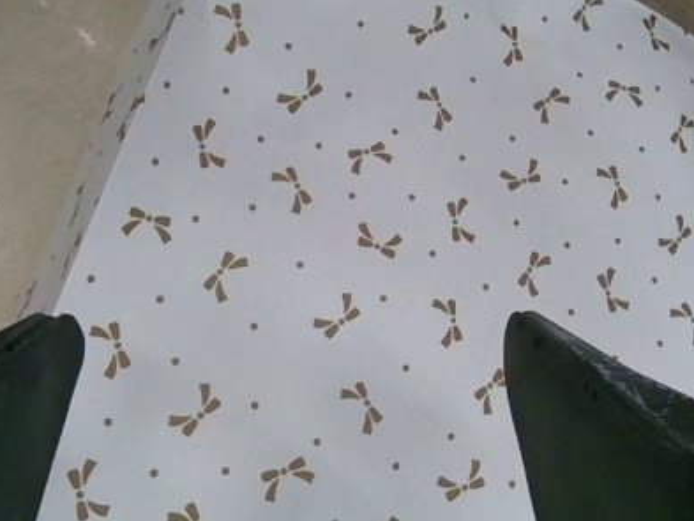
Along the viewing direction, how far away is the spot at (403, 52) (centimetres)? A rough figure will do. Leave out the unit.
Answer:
29
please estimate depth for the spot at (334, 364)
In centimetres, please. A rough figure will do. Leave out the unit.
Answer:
27
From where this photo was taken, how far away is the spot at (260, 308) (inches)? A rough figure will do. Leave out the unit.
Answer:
10
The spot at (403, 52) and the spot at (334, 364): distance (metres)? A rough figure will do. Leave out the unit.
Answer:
0.12
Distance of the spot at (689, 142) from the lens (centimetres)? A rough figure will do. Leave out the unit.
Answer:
33
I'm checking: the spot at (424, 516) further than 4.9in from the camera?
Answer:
Yes
